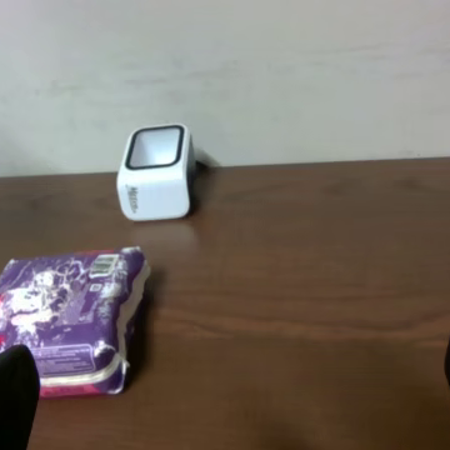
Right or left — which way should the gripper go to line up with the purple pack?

Left.

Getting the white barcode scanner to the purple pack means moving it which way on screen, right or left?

Left.

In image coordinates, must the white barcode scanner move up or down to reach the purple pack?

Down.

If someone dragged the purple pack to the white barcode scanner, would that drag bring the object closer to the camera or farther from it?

Farther.

